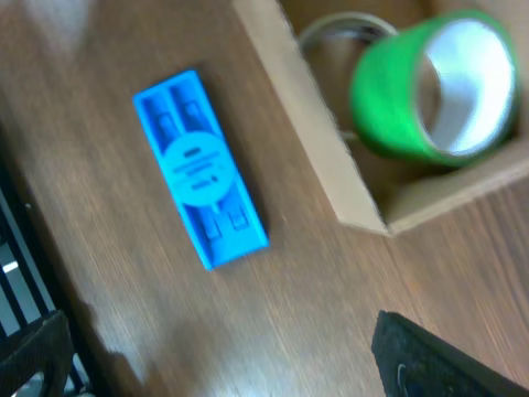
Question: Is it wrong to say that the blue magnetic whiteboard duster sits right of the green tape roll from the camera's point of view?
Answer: Yes

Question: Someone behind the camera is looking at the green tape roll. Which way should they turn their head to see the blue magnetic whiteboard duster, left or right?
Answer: Left

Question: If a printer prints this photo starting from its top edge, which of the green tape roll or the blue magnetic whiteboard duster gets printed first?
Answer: The green tape roll

